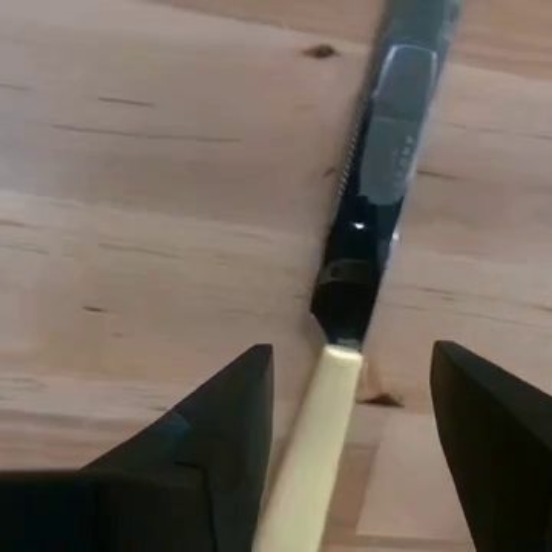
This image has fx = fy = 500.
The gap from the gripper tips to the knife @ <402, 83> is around 64 mm.
